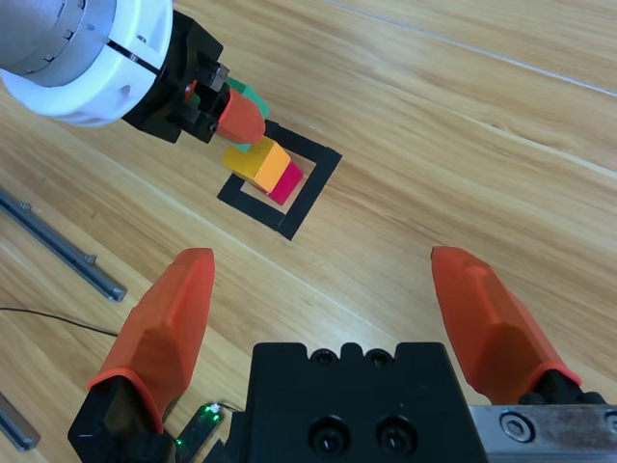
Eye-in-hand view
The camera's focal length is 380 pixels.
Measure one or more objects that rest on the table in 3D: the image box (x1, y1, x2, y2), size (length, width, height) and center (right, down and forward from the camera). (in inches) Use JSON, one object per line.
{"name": "red block", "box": [266, 162, 303, 205], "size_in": [1.6, 0.4, 1.4], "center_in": [-0.8, -1.8, 14.9]}

